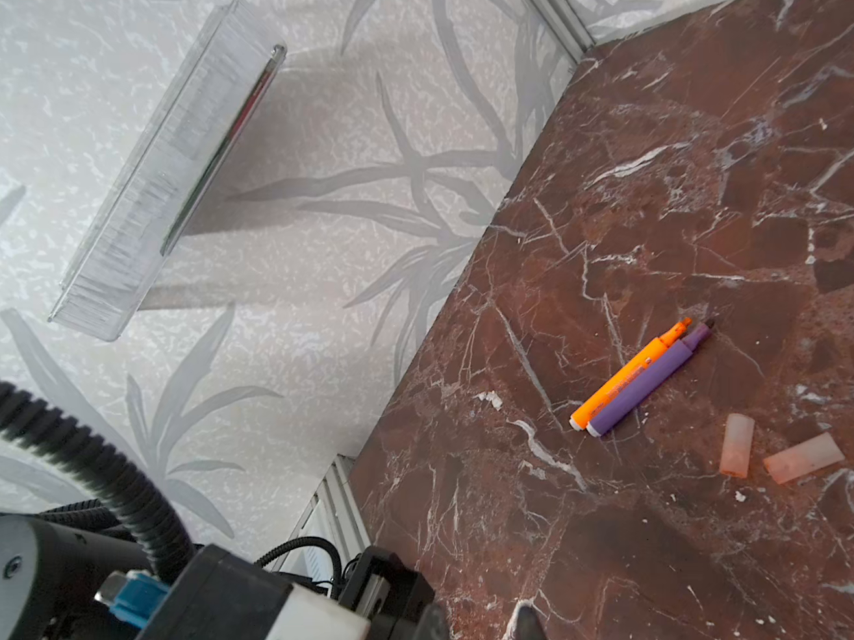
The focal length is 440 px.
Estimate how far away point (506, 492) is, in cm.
42.6
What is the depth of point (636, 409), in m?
0.355
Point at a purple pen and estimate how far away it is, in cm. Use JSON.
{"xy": [640, 388], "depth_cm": 34.9}
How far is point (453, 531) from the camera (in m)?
0.461
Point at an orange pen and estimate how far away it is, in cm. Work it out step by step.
Pixel: (656, 347)
Edges: (572, 426), (688, 317)
Span in the image = √((688 − 572)² + (426 − 317)²) = 159 px
Physical span ≈ 12.3 cm
Distance from the camera = focal length × physical span ÷ span in the image = 440 × 12.3 ÷ 159 = 34.0 cm
